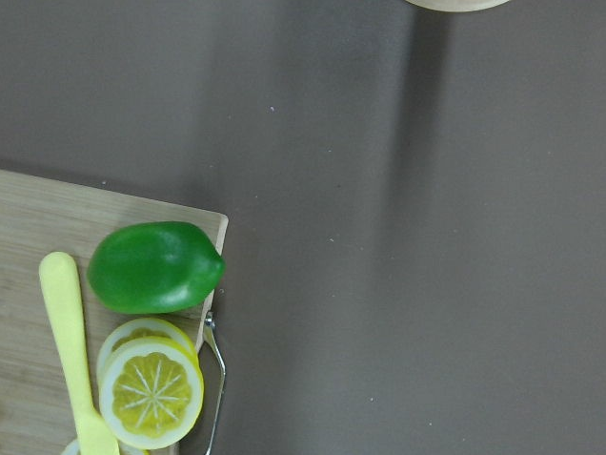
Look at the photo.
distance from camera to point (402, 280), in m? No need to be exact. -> 0.28 m
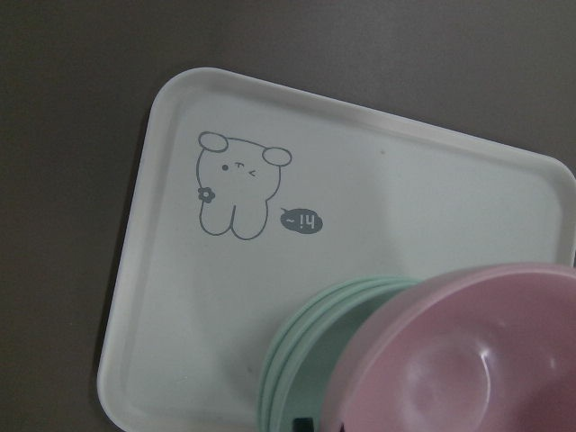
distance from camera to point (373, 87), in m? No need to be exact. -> 0.28 m
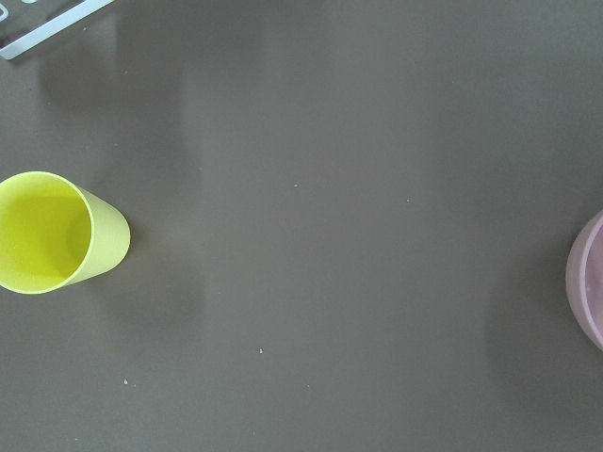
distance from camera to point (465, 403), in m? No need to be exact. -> 0.33 m
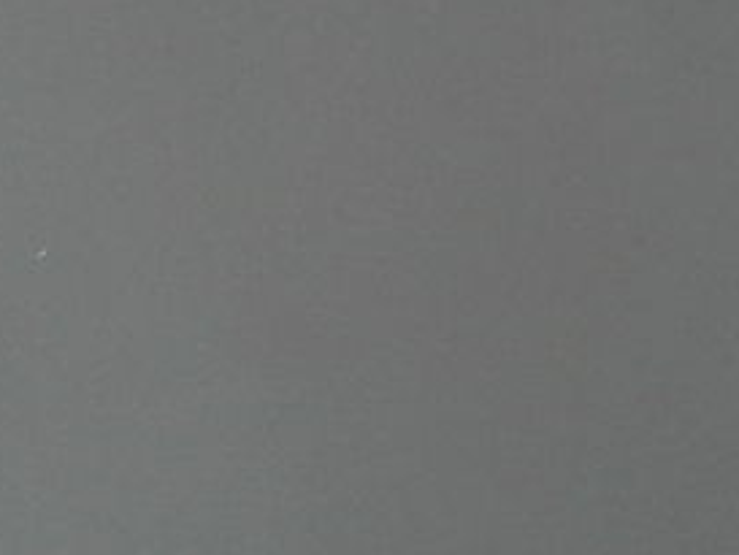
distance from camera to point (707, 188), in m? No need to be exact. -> 0.31 m
